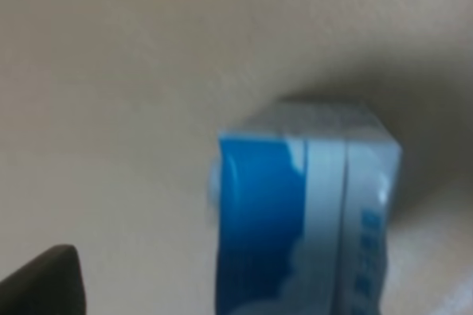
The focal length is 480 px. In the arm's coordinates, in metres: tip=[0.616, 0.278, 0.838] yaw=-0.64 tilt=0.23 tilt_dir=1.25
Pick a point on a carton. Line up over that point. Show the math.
Carton: pixel (302, 233)
Spot straight below the gripper: (272, 274)
Gap right in the image ≈ 0.007 m
Gap up in the image ≈ 0.015 m
Image right, in the arm's axes = (cos(yaw), sin(yaw)) = (cos(-0.64), sin(-0.64)) = (0.802, -0.597)
Image up, in the arm's axes = (-sin(yaw), cos(yaw)) = (0.597, 0.802)
Move = gap right × image right + gap up × image up = 0.007 × (0.802, -0.597) + 0.015 × (0.597, 0.802) = (0.015, 0.008) m
Goal = tip + move = (0.616, 0.278) + (0.015, 0.008) = (0.631, 0.286) m
Length of the move = √(0.015² + 0.008²) = 0.017 m
Already lined up (within 0.02 m)? 0.017 < 0.02, so yes
